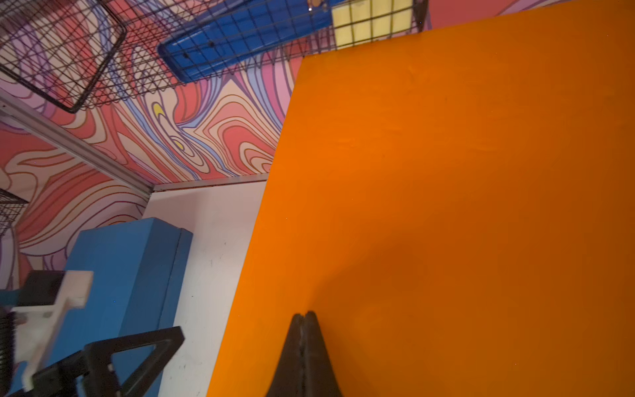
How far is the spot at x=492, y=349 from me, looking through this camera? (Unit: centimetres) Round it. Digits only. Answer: 8
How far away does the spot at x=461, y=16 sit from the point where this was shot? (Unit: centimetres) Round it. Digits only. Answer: 30
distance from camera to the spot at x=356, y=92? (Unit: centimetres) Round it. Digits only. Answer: 16
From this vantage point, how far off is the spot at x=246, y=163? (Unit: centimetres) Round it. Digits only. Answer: 62
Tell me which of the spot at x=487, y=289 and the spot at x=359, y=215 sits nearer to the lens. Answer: spot at x=487, y=289
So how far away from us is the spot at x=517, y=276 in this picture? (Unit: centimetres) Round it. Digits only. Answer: 9
